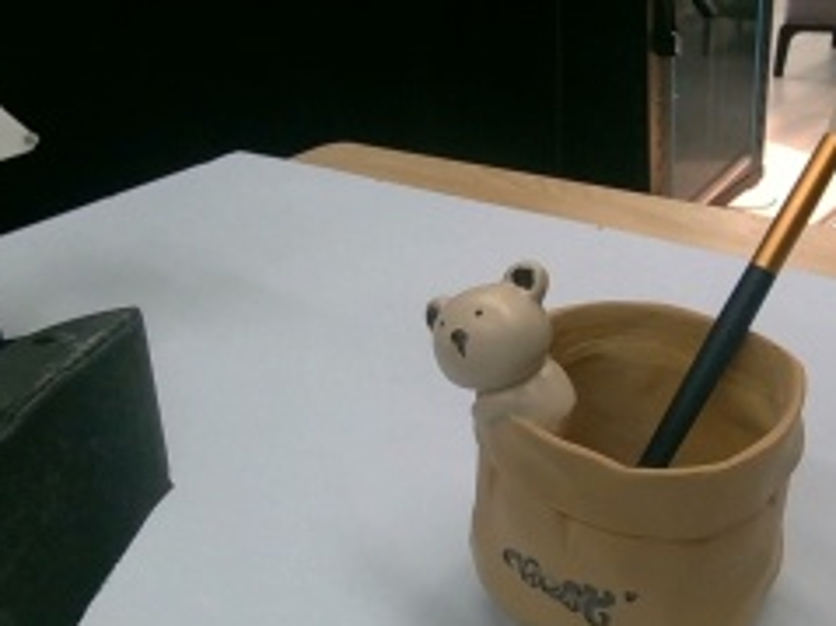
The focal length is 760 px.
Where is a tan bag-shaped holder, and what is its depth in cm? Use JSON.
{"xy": [638, 487], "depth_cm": 15.6}
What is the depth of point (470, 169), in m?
0.63
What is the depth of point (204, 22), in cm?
122.3
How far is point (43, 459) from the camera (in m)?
0.07
